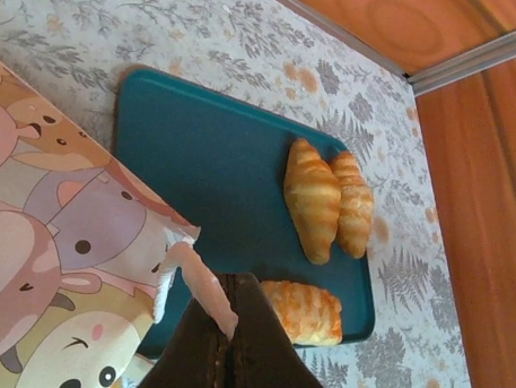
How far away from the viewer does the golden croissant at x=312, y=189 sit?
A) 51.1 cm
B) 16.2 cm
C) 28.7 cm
A) 51.1 cm
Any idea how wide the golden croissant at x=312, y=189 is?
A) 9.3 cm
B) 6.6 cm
B) 6.6 cm
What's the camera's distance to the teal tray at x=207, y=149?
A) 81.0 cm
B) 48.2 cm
B) 48.2 cm
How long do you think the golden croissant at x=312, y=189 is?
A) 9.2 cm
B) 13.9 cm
B) 13.9 cm
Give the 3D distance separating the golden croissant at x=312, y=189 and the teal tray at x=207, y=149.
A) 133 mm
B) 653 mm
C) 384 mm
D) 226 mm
A) 133 mm
